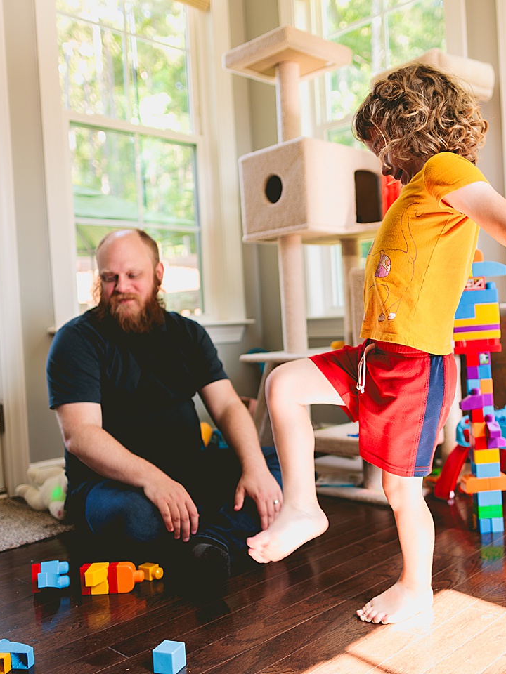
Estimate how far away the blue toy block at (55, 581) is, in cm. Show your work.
Endpoints: (36, 580), (69, 579)
Real size ~ 7.8 cm
Size in pixels = sqrt((69 - 36)**2 + (580 - 579)**2) = 33 px
Focal length ~ 660 px
Depth = focal length * real size / size in pixels = 660 * 7.8 / 33 = 156.0 cm
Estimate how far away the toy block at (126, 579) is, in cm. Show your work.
Endpoints: (107, 577), (144, 577)
Real size ~ 8.4 cm
Size in pixels = 144 - 107 = 37 px
Depth = focal length * real size / size in pixels = 660 * 8.4 / 37 = 149.8 cm
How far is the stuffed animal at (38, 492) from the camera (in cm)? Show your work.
Endpoints: (58, 466), (58, 520)
Real size ~ 18.6 cm
Size in pixels = 520 - 466 = 54 px
Depth = focal length * real size / size in pixels = 660 * 18.6 / 54 = 227.3 cm
